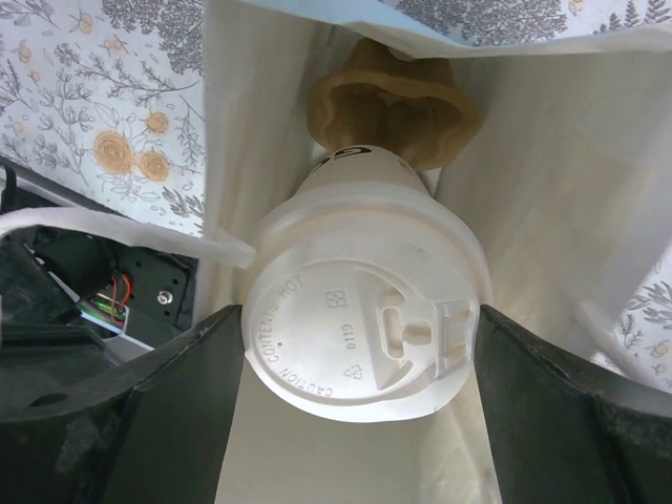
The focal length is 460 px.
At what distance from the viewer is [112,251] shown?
45.3 cm

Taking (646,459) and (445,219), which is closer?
(646,459)

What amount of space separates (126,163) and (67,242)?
0.290 feet

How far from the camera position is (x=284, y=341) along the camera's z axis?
0.466 feet

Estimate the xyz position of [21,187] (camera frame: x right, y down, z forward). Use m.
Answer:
(-0.307, -0.063, 0.460)

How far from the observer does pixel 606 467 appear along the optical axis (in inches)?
2.52

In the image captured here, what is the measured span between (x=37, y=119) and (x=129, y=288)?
176 mm

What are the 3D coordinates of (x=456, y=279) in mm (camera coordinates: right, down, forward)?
(36, 8, 132)

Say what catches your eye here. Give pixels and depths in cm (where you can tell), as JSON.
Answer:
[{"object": "white lid", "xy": [363, 331], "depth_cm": 14.0}, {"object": "brown moulded pulp tray", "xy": [390, 100]}]

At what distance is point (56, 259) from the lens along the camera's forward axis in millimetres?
401

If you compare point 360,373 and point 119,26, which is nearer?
point 360,373

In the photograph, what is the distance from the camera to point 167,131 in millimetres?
406

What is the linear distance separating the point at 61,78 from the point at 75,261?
0.530ft

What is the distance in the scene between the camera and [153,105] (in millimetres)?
400

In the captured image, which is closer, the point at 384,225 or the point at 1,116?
the point at 384,225

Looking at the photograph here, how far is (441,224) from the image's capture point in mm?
134

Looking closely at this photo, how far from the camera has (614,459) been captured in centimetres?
6.2

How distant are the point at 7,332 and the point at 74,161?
1.183 ft
